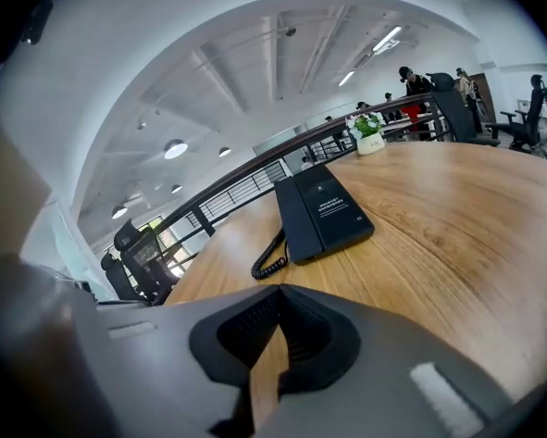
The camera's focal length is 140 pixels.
What's the distance to point <224, 280> from the camera position, in m? Roughly is fine. Tell me briefly.
Its depth is about 0.30 meters.
what depth is point <275, 219> at
Measure in m. Roughly is fine. Tell me briefly.
Point <275, 219> sits about 0.45 meters away.
What distance is there between point <272, 250> and point <165, 285>, in m? Roughly is fine. Tell me briefly.
I'd say 1.23 meters.
How far does point <272, 250> lie from the point of view of this shot, in m? Roughly is fine. Tell me briefly.
Point <272, 250> sits about 0.29 meters away.
For this image, is the camera closer to point <256, 256> or not, when compared with point <182, 212>? Return a boolean.
true
